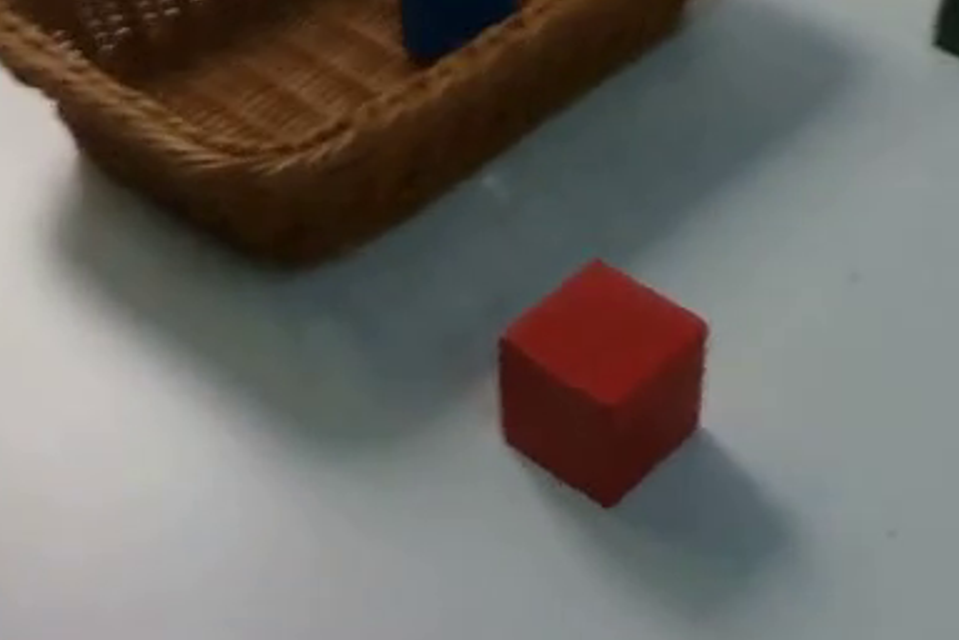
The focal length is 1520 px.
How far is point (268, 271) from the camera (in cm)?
57.7
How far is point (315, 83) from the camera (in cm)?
64.4
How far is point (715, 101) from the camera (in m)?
0.651
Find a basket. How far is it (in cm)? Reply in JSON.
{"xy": [206, 26], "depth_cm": 66.4}
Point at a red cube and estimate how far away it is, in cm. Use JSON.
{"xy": [605, 361], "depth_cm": 46.8}
